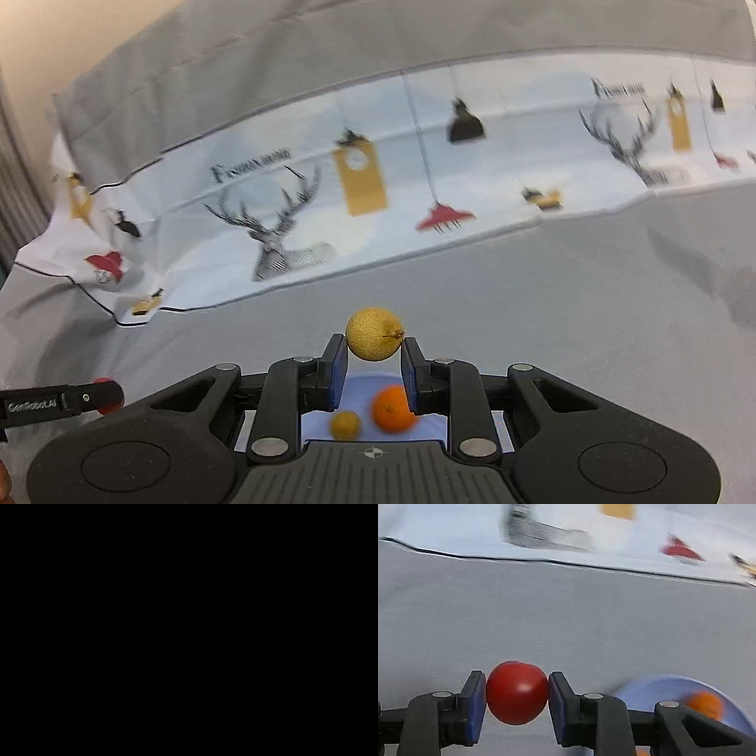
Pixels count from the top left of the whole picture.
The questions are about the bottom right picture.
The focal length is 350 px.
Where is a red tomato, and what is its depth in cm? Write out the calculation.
Pixel: (517, 692)
Edge pixels: (515, 725), (519, 661)
Size in the image = √((519 − 515)² + (725 − 661)²) = 64 px
Real size ≈ 2.8 cm
Depth = focal length × real size ÷ size in the image = 350 × 2.8 ÷ 64 = 15.3 cm
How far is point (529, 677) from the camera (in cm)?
14.4
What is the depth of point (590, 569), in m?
0.429
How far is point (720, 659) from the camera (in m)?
0.368
